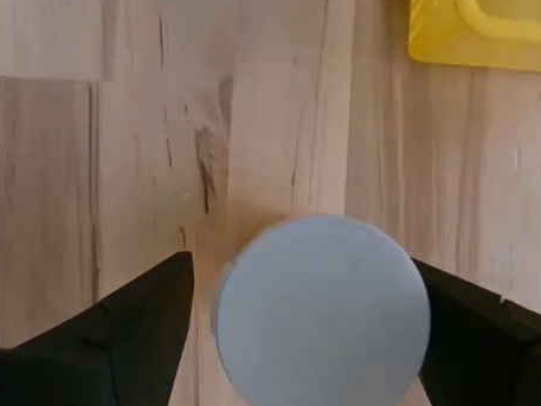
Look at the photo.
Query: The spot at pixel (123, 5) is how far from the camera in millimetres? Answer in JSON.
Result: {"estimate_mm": 139}
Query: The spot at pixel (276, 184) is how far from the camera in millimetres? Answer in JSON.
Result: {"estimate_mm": 143}
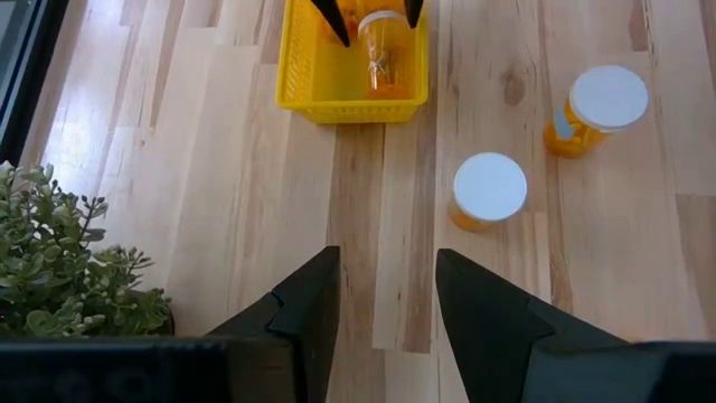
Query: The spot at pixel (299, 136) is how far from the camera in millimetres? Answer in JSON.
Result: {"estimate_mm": 328}
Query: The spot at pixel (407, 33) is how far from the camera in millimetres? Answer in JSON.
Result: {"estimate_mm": 306}
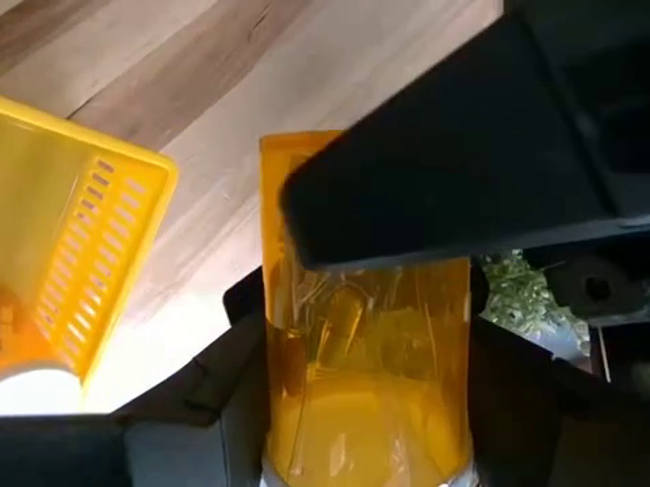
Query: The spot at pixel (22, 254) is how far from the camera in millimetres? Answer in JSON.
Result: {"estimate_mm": 214}
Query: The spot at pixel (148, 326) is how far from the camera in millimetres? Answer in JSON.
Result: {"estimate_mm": 292}
